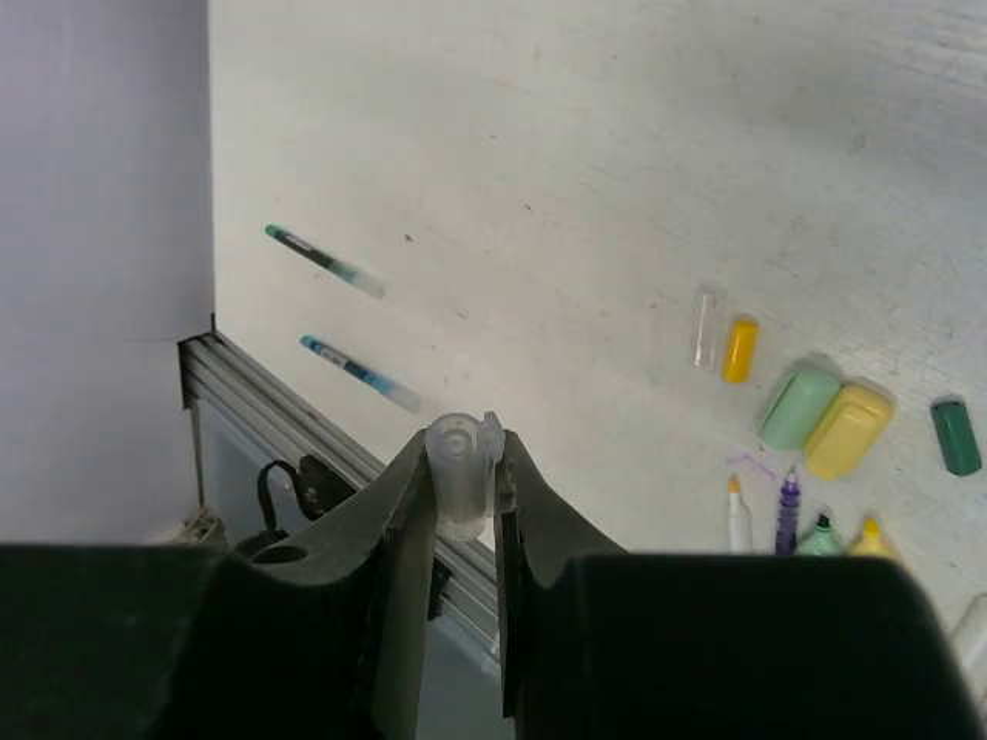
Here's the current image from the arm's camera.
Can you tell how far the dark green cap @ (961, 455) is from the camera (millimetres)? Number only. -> 255
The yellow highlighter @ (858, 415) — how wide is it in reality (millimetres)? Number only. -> 24
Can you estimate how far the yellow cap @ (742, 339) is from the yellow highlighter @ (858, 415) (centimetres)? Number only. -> 6.2
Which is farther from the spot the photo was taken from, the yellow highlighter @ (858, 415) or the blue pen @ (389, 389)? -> blue pen
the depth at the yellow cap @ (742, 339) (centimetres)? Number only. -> 29.9
